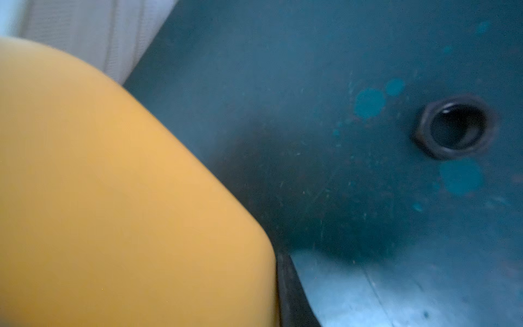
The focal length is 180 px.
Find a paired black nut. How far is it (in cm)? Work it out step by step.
Location: (456, 127)
Endpoints: (447, 98), (463, 156)
Apparent size = sqrt((463 - 447)^2 + (156 - 98)^2) = 60 px
Physical size: about 2.2 cm
Distance from the camera = focal length * physical size / apparent size = 180 * 2.2 / 60 = 6.6 cm
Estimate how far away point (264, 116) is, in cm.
11.0
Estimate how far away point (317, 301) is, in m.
0.098
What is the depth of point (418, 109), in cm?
7.8
